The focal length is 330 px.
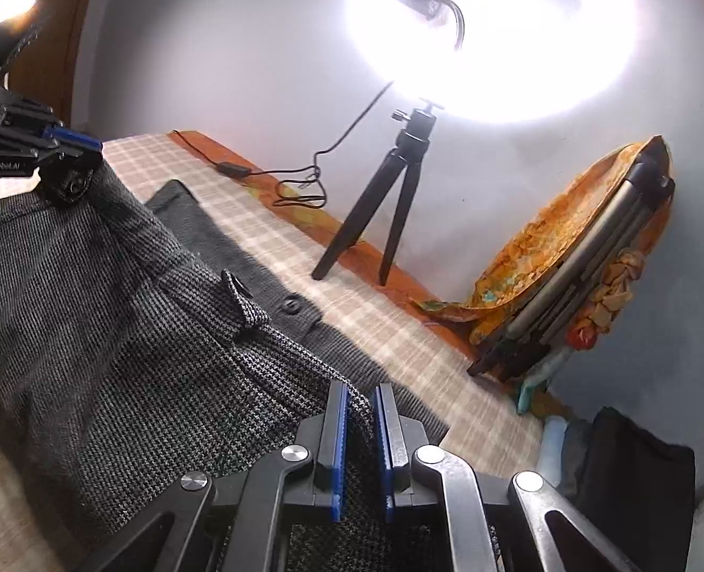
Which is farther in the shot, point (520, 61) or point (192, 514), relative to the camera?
point (520, 61)

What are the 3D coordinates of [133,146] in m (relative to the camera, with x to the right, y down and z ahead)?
(-0.385, -0.254, 0.447)

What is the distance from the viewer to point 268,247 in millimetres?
362

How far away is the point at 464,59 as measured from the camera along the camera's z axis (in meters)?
0.230

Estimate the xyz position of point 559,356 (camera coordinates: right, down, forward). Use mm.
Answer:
(222, 72, 293)

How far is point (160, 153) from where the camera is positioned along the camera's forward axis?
44.9 centimetres

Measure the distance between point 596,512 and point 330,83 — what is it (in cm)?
52.6

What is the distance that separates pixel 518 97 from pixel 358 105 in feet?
0.615

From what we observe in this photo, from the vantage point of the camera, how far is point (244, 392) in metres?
0.121

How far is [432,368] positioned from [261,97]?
44.3cm

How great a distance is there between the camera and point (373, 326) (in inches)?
13.00

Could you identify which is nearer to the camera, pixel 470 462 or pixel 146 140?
pixel 470 462

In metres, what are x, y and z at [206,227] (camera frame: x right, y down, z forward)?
(-0.145, -0.060, 0.301)

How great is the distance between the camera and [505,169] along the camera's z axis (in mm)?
308

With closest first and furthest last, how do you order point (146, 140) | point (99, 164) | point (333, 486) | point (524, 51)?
point (333, 486), point (99, 164), point (524, 51), point (146, 140)

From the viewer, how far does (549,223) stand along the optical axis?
0.279m

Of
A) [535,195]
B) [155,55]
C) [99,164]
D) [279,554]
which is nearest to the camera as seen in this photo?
[279,554]

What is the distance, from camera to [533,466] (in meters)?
0.262

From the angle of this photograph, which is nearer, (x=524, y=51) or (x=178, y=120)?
(x=524, y=51)

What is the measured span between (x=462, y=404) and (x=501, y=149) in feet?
0.871

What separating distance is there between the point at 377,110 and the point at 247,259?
0.733 ft

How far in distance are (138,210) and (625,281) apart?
0.393m

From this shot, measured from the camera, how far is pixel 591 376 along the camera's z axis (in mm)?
322
